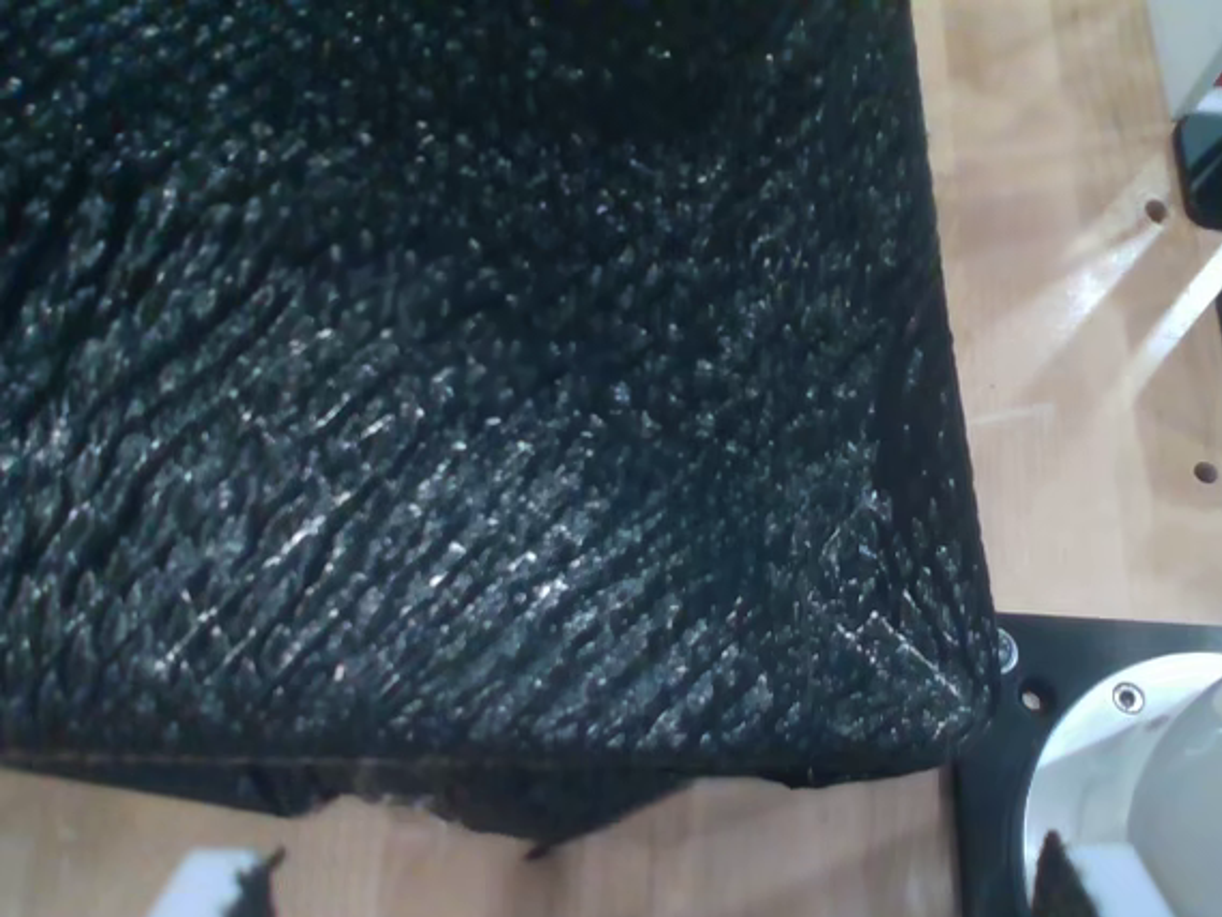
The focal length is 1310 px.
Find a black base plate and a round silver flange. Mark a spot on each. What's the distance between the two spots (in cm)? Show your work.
Black base plate: pixel (1066, 653), depth ≈ 38.0 cm
Round silver flange: pixel (1096, 752), depth ≈ 35.5 cm
Offset in the image plane ≈ 2.4 cm
Depth offset = 38.0 − 35.5 = 2.5 cm
Straight-line distance = √(offset in the image plane² + depth offset²) = √(2.4² + 2.5²) = 3.5 cm
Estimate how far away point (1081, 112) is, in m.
0.469
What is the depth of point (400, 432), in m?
0.280
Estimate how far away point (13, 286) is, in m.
0.283
